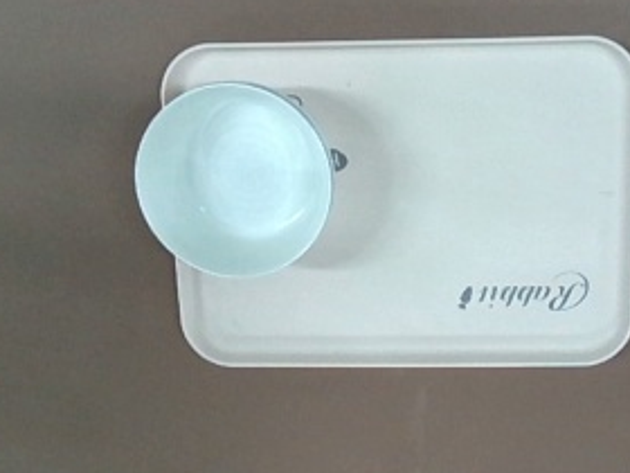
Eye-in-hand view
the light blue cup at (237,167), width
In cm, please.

12.1cm

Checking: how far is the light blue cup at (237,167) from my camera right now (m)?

0.563m

